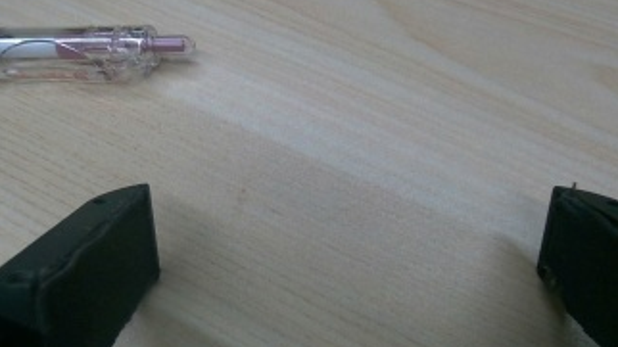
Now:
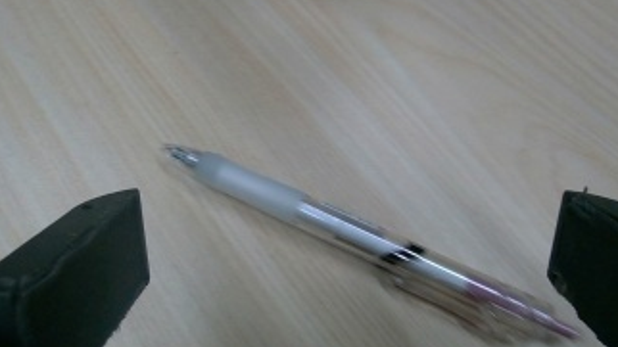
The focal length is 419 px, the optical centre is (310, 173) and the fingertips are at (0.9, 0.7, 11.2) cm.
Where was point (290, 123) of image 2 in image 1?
out of view
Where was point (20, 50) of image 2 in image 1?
out of view
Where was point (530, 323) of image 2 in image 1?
[127, 49]
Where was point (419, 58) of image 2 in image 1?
out of view
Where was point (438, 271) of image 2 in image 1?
[17, 45]
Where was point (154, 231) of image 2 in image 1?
out of view
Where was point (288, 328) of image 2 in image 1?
out of view
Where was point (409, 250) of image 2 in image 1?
out of view
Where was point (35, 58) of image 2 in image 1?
out of view
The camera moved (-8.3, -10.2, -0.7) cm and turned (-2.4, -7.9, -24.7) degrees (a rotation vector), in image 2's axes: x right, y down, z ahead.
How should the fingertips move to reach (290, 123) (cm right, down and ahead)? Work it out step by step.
Same point in image 1: out of view, so can't triangulate
Estimated depth: about 16.3 cm
Right of the camera = (x - centre x) * depth / focal length = (290 - 310) * 16.3 / 419 = -0.8 cm
Down from the camera = (y - centre y) * depth / focal length = (123 - 173) * 16.3 / 419 = -1.9 cm
From the fingertips = (right, down, depth) - fingertips = (-0.8, -1.9, 16.3) - (0.9, 0.7, 11.2) = (-1.7, -2.6, 5.1) cm
Would the fingertips close on that exact spot? no
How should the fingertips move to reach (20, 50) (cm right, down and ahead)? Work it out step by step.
Same point in image 1: out of view, so can't triangulate
Estimated depth: about 17.0 cm
Right of the camera: about -11.9 cm
Down from the camera: about -5.1 cm
From the fingertips = (right, down, depth) - fingertips = (-11.9, -5.1, 17.0) - (0.9, 0.7, 11.2) = (-12.8, -5.8, 5.8) cm
Would the fingertips close on that exact spot? no
